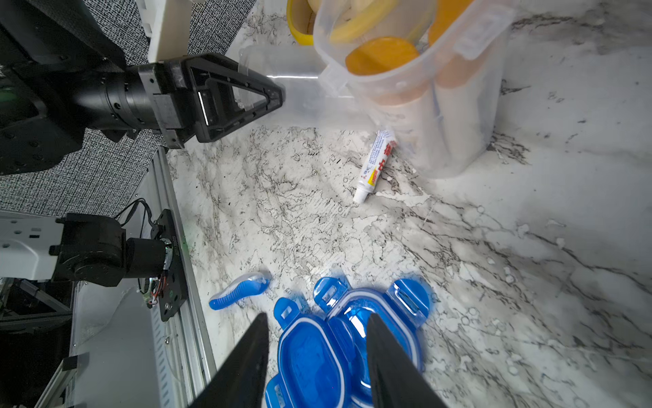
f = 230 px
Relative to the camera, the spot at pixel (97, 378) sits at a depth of 49.3 cm.
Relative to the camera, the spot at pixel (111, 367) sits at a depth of 46.8 cm.
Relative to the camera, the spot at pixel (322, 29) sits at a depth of 11.4 cm.
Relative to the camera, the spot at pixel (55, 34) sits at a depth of 16.5 cm.
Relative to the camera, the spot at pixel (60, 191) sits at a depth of 57.1 cm.
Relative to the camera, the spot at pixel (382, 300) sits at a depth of 19.2 cm.
